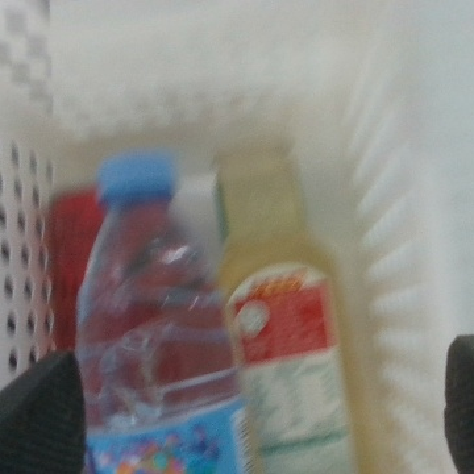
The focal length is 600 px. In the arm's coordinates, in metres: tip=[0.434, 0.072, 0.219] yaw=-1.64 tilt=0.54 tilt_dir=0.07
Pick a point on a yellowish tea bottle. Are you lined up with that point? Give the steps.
Yellowish tea bottle: at (282, 328)
Where the gripper would land: (289, 362)
Offset right in the picture ≈ -0.002 m
Offset up in the picture ≈ 0.015 m
Picture right, in the arm's axes = (cos(yaw), sin(yaw)) = (cos(-1.64), sin(-1.64)) = (-0.069, -0.998)
Picture up, in the arm's axes = (-sin(yaw), cos(yaw)) = (0.998, -0.069)
Move = offset right · picture right + offset up · picture up = -0.002 · (-0.069, -0.998) + 0.015 · (0.998, -0.069) = (0.015, 0.001) m
Goal = tip + move = (0.434, 0.072) + (0.015, 0.001) = (0.449, 0.073) m
Length of the move = √(0.015² + 0.001²) = 0.015 m
Lined up (within 0.02 m)? 0.015 < 0.02, so yes
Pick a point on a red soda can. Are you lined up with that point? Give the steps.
Red soda can: at (73, 244)
Where the gripper would land: (289, 362)
Offset right in the picture ≈ -0.102 m
Offset up in the picture ≈ 0.058 m
Picture right, in the arm's axes = (cos(yaw), sin(yaw)) = (cos(-1.64), sin(-1.64)) = (-0.069, -0.998)
Picture up, in the arm's axes = (-sin(yaw), cos(yaw)) = (0.998, -0.069)
Move = offset right · picture right + offset up · picture up = -0.102 · (-0.069, -0.998) + 0.058 · (0.998, -0.069) = (0.065, 0.098) m
Goal = tip + move = (0.434, 0.072) + (0.065, 0.098) = (0.499, 0.170) m
Length of the move = √(0.065² + 0.098²) = 0.118 m
Lined up (within 0.02 m)? 0.118 ≥ 0.02, so no
